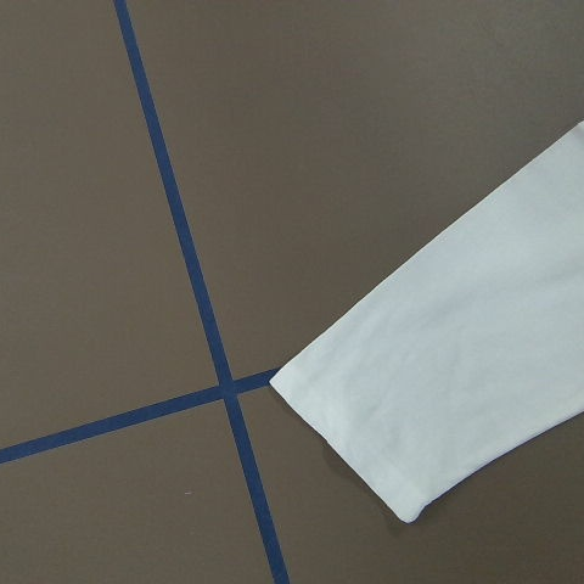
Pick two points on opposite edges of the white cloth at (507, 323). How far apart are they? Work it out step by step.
True size ~ 14.9 cm
Opposite edges: (438, 237), (579, 413)
Apparent size = sqrt((579 - 438)**2 + (413 - 237)**2) = 226 px
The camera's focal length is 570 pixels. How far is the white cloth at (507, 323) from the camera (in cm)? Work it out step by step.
Distance from the camera = focal length * true size / apparent size = 570 * 14.9 / 226 = 37.6 cm
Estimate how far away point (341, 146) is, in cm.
43.5
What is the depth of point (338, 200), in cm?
42.5
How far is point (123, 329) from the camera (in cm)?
41.6
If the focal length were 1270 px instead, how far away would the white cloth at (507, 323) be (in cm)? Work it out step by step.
Distance from the camera = focal length * true size / apparent size = 1270 * 14.9 / 226 = 83.7 cm
